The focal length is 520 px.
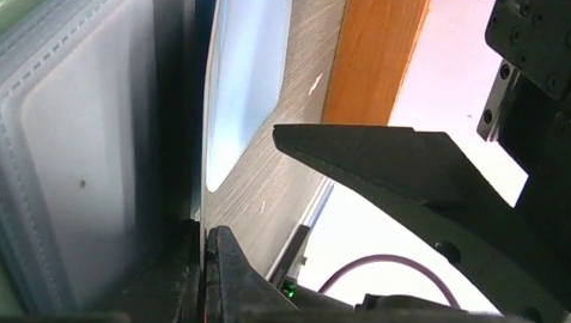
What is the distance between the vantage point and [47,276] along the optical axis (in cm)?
7.8

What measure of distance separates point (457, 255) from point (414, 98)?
47.7 centimetres

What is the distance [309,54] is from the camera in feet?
0.939

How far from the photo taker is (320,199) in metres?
0.599

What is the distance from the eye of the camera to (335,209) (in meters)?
0.737

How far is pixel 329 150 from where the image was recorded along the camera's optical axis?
20.9cm

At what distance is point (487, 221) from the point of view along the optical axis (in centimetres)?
18.8

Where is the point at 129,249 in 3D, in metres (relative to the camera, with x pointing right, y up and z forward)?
(-0.033, -0.019, 0.107)

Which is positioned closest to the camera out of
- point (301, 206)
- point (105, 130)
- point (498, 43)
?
point (105, 130)

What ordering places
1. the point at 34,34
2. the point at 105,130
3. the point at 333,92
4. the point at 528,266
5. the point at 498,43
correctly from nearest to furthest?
the point at 34,34
the point at 105,130
the point at 528,266
the point at 498,43
the point at 333,92

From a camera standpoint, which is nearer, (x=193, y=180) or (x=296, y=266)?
(x=193, y=180)

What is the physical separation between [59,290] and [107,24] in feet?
0.146

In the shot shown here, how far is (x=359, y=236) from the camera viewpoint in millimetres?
740

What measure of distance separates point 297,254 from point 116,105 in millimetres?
399

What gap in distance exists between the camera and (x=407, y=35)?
35.2 cm

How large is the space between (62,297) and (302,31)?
0.194m

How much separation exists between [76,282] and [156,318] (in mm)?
21

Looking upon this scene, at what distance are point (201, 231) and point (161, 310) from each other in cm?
5.0

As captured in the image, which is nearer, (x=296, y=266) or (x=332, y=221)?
(x=296, y=266)

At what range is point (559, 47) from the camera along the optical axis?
0.576 ft

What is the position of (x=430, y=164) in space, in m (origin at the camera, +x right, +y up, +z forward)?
(0.055, -0.001, 0.210)

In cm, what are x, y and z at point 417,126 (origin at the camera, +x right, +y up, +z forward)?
(15.7, 4.3, 66.1)

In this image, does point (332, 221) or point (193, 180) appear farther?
point (332, 221)
